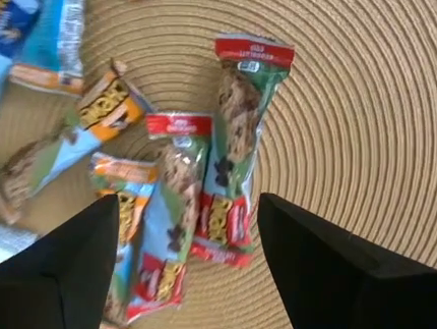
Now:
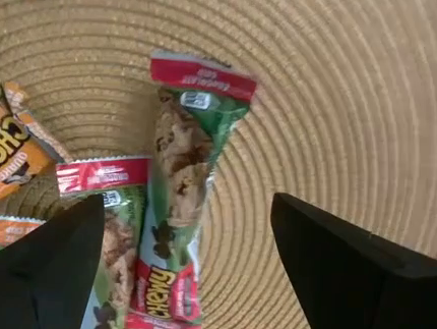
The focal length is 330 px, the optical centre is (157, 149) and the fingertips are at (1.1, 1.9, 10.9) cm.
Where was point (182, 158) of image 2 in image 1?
[238, 107]
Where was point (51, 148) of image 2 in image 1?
[143, 101]
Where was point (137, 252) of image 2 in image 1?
[202, 184]
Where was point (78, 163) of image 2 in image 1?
[161, 115]
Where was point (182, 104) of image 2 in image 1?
[238, 69]
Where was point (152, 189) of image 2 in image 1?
[215, 135]
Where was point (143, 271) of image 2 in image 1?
[207, 200]
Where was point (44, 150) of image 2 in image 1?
[139, 103]
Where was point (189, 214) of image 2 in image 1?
[243, 151]
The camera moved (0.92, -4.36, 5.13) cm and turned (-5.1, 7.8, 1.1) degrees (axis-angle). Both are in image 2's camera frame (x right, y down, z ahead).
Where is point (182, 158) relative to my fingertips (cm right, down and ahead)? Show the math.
In image 1: (238, 107)
Lens distortion: small
With the camera's turn undone = (238, 107) rotated by (5.1, -7.8, -1.1) degrees = (191, 77)
Disparity in y = 77 - 158 = -81 px
Pixels from centre = 77 - 149 = -72 px
Depth = (focal length * move down - pixels from centre * move ahead) / disparity = (330 * (-4.36) - (-72) * 5.13) / (-81) = (-1438.8 - (-369.36)) / (-81) = -1069.44 / (-81) = 13.2 cm
Right of the camera = (x - centre x) * depth / focal length = (182 - 157) * 13.2 / 330 = 1.0 cm
Down from the camera = (y - centre y) * depth / focal length = (158 - 149) * 13.2 / 330 = 0.4 cm
Offset = (right, down, depth) - fingertips = (1.0, 0.4, 13.2) - (1.1, 1.9, 10.9) = (-0.1, -1.5, 2.3) cm
Between the fingers? no
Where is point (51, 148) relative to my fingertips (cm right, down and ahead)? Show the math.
In image 1: (143, 101)
Lens distortion: small
With the camera's turn undone = (143, 101) rotated by (5.1, -7.8, -1.1) degrees = (96, 70)
Disparity in y = 70 - 148 = -78 px
Pixels from centre = 70 - 149 = -79 px
Depth = (focal length * move down - pixels from centre * move ahead) / disparity = (330 * (-4.36) - (-79) * 5.13) / (-78) = (-1438.8 - (-405.27)) / (-78) = -1033.53 / (-78) = 13.3 cm
Right of the camera = (x - centre x) * depth / focal length = (51 - 157) * 13.3 / 330 = -4.3 cm
Down from the camera = (y - centre y) * depth / focal length = (148 - 149) * 13.3 / 330 = 0.0 cm
Offset = (right, down, depth) - fingertips = (-4.3, 0.0, 13.3) - (1.1, 1.9, 10.9) = (-5.4, -1.9, 2.4) cm
Between the fingers? no
